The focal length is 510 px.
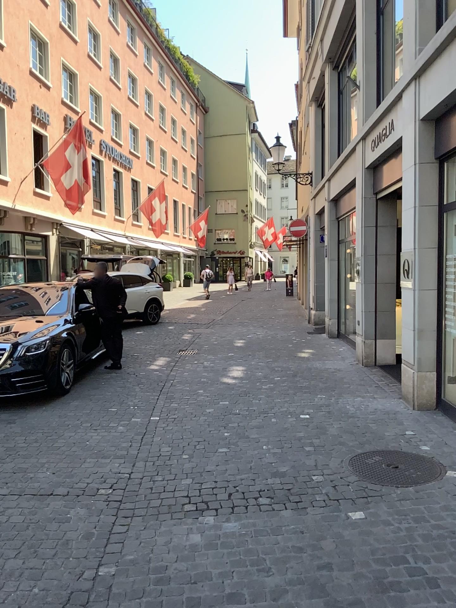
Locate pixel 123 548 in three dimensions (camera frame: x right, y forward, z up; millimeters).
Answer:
(-606, 2914, -1417)

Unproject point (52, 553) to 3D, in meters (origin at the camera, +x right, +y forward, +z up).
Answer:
(-1.00, 2.87, -1.42)

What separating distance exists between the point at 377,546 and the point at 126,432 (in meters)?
2.73

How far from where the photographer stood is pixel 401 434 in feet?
15.2

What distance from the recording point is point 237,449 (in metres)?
4.41

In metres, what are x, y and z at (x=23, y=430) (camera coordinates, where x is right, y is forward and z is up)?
(-1.99, 4.91, -1.24)

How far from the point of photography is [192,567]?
107 inches

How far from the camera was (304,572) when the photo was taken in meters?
2.63

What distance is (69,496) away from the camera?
11.7 feet

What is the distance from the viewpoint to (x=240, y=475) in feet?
12.7

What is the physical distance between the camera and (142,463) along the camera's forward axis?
4145 mm

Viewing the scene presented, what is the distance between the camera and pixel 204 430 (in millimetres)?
4922

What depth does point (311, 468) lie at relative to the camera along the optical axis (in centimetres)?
398

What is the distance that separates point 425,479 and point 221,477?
1494 millimetres
